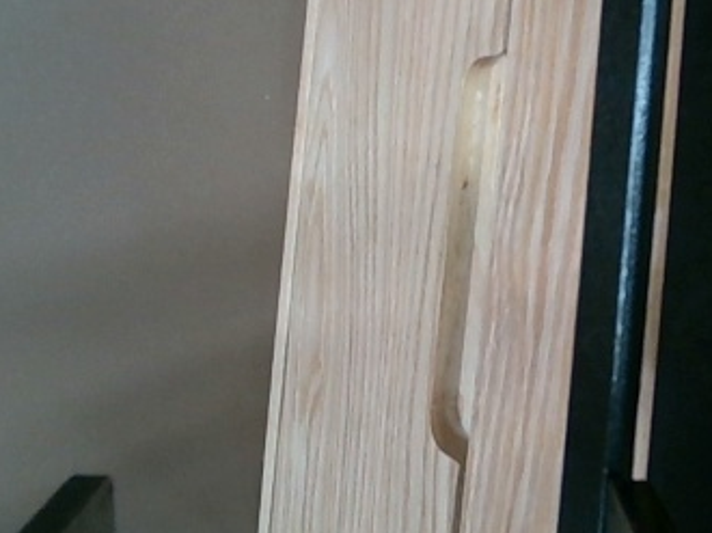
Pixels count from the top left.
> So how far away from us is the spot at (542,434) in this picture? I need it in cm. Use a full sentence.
The range from the camera to the spot at (542,434) is 22.3 cm.
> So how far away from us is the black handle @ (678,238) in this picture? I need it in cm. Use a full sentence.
The range from the camera to the black handle @ (678,238) is 16.9 cm.
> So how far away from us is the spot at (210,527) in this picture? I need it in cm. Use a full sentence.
The range from the camera to the spot at (210,527) is 40.1 cm.
